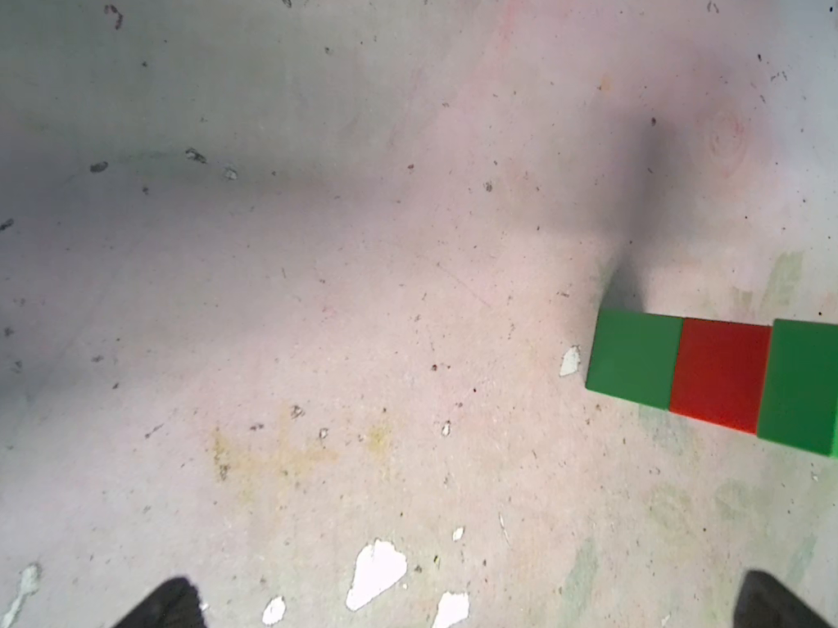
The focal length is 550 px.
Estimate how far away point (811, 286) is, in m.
0.326
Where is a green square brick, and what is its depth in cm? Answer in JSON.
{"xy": [633, 354], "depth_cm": 20.5}
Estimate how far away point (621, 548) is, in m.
0.238
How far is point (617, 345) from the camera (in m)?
0.211
